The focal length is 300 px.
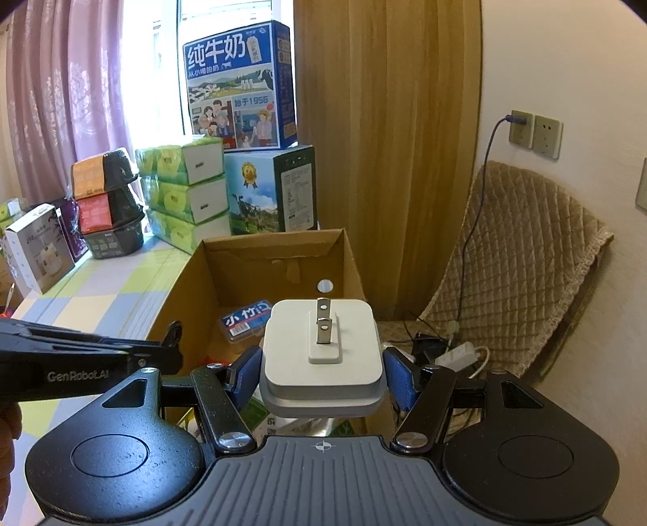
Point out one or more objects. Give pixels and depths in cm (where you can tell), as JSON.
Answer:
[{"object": "cream wall", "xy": [566, 60]}, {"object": "wood panel", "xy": [384, 121], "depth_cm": 67.3}, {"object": "bright window", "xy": [227, 15]}]

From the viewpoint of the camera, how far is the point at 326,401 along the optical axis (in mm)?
119

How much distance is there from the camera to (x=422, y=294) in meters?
1.011

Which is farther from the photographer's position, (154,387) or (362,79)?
(362,79)

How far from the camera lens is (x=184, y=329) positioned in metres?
0.341

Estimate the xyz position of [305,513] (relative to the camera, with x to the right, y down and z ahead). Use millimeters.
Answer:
(-2, 37, 38)

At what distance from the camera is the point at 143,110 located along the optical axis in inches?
48.65

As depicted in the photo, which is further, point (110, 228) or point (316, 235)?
point (110, 228)

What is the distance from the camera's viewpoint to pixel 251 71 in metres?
0.485

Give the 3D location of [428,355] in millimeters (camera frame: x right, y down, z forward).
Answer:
(280, 198, 746)

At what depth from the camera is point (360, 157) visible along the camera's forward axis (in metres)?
0.722

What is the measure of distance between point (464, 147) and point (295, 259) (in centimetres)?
63.2

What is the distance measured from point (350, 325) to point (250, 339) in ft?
0.989

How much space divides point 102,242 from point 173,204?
0.240m

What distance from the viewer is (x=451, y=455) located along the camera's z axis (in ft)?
0.163

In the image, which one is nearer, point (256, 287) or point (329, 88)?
point (256, 287)

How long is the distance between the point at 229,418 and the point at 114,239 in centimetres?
74.7

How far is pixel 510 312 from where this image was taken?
0.579 meters
